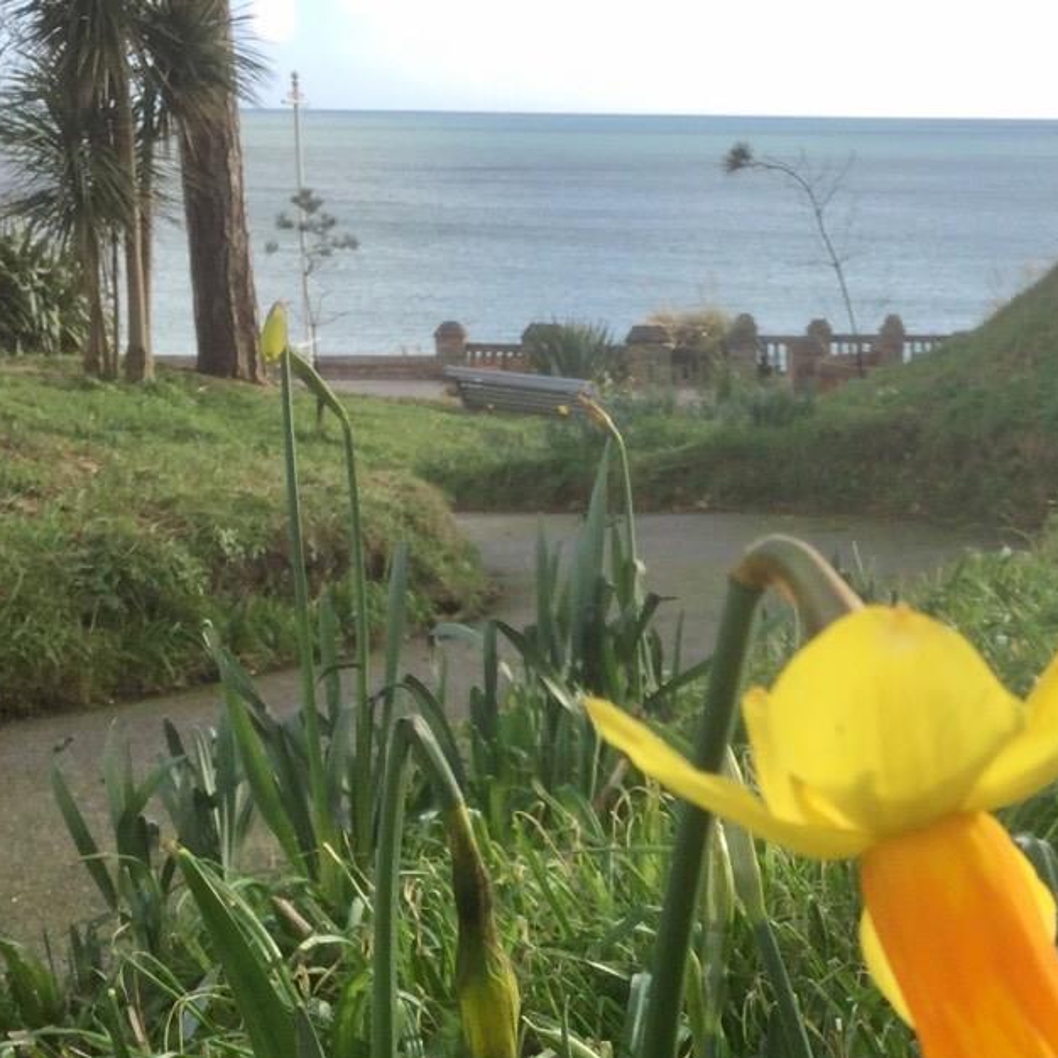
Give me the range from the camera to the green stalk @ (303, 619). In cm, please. 118.1 cm
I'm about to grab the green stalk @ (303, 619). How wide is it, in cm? 0.5 cm
